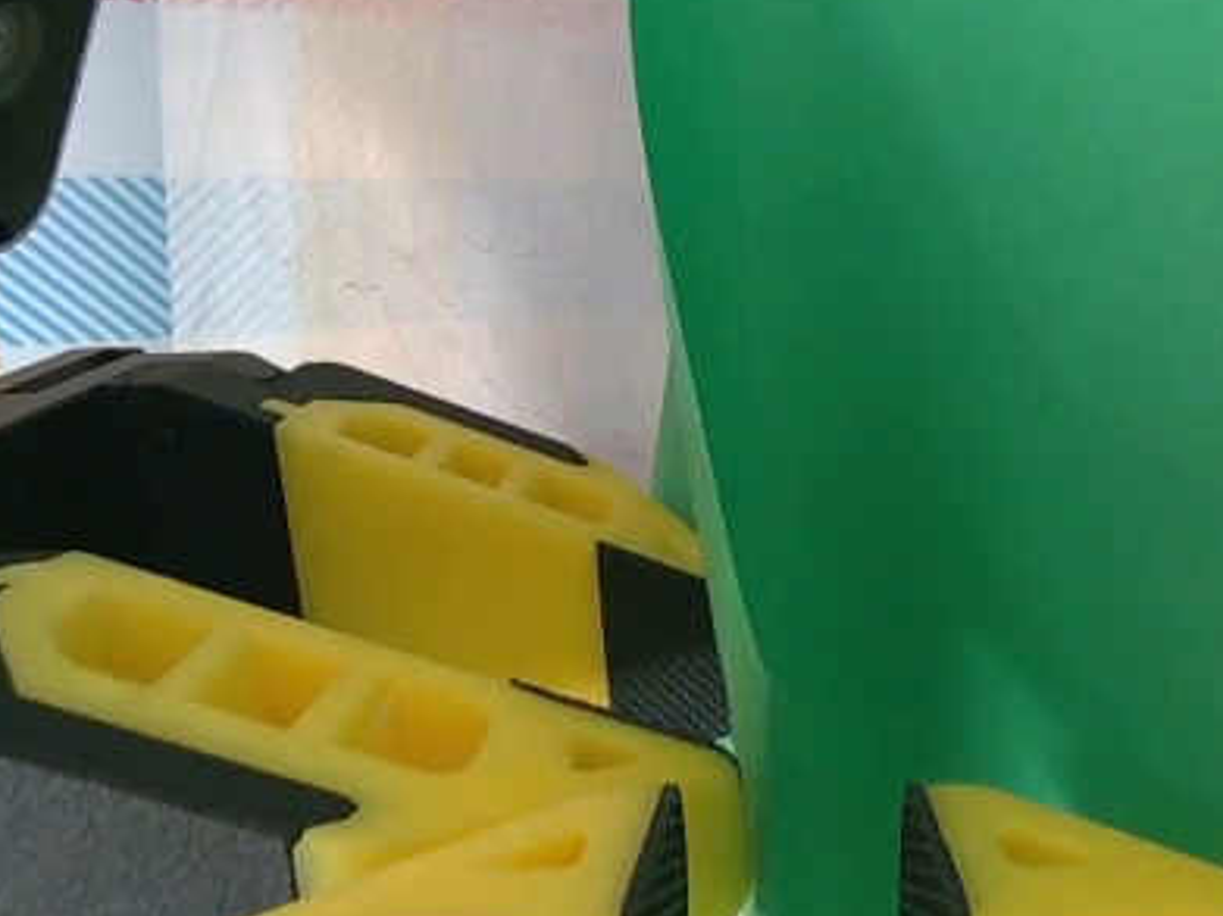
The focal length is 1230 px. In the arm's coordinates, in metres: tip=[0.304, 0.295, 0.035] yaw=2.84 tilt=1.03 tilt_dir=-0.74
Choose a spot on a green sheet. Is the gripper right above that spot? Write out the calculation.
Green sheet: pixel (1077, 42)
Going straight down, the gripper lands at: (1004, 778)
Gap right in the image ≈ 0.007 m
Gap up in the image ≈ 0.060 m
Image right, in the arm's axes = (cos(yaw), sin(yaw)) = (cos(2.84), sin(2.84)) = (-0.955, 0.297)
Image up, in the arm's axes = (-sin(yaw), cos(yaw)) = (-0.297, -0.955)
Move = gap right × image right + gap up × image up = 0.007 × (-0.955, 0.297) + 0.060 × (-0.297, -0.955) = (-0.025, -0.055) m
Target = tip + move = (0.304, 0.295) + (-0.025, -0.055) = (0.279, 0.240) m
Distance to move = √((-0.025)² + (-0.055)²) = 0.060 m
Lined up (within 0.02 m)? 0.060 ≥ 0.02, so no
